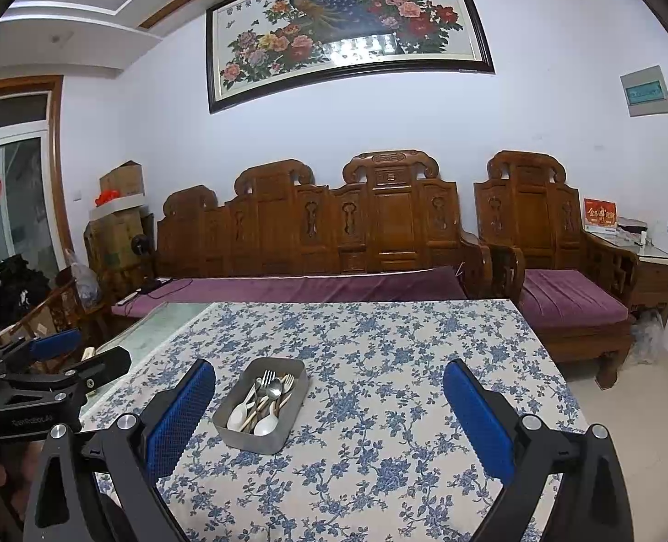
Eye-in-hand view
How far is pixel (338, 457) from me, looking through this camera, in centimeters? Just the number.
37.1

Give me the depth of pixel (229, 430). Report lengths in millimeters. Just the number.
375

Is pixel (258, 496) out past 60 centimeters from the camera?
Nope

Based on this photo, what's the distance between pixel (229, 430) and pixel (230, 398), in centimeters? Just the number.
9.3

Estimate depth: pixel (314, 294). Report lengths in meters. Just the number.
1.292

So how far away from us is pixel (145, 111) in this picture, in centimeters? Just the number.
170.7

